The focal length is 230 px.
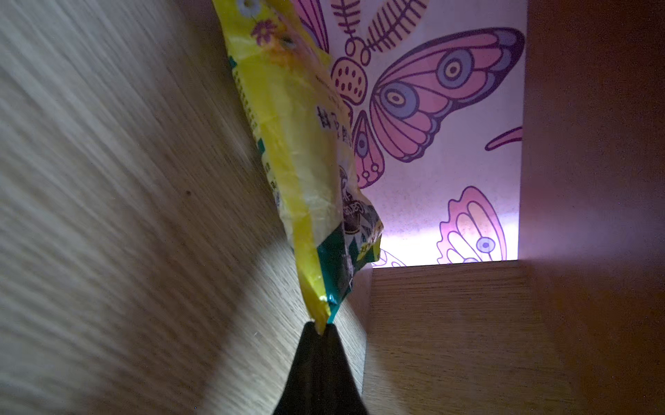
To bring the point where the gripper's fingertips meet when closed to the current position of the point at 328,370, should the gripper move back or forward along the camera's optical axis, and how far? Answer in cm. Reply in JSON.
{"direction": "back", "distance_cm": 2.6}

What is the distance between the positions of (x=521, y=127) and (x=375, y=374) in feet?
0.742

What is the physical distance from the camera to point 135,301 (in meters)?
0.066

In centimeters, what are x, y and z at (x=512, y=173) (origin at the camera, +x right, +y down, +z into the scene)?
(17.5, -2.6, 21.3)

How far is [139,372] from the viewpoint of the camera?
6.5 cm

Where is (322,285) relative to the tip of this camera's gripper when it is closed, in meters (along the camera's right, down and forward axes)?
(0.000, -0.021, -0.008)

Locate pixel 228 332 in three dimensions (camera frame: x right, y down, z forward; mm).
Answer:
(-37, 47, 91)

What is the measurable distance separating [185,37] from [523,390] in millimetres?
262

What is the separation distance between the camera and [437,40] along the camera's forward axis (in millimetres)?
176

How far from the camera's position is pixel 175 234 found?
0.077 metres

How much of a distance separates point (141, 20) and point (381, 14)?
0.541 ft

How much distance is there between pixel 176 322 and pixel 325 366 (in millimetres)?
49

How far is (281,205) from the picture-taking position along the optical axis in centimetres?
9.3

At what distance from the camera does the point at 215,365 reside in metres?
0.085

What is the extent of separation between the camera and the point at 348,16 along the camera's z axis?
18.0cm

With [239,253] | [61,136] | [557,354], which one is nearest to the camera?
[61,136]

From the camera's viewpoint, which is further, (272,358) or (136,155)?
(272,358)

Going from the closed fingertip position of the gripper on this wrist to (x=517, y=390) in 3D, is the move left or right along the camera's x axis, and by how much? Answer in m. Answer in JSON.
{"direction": "right", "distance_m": 0.130}

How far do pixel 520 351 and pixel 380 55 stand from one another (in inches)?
9.25

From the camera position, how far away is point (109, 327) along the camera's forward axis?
0.199 feet

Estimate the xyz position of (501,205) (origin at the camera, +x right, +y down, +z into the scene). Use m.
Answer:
(0.178, 0.002, 0.231)

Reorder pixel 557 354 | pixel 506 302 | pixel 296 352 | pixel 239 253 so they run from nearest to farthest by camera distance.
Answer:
1. pixel 296 352
2. pixel 239 253
3. pixel 557 354
4. pixel 506 302

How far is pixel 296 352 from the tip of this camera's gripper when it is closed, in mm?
21

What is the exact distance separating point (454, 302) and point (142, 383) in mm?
225

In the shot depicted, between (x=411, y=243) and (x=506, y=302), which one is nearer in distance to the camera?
(x=506, y=302)

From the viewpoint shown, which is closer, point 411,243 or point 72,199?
point 72,199

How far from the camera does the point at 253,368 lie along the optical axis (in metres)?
0.100
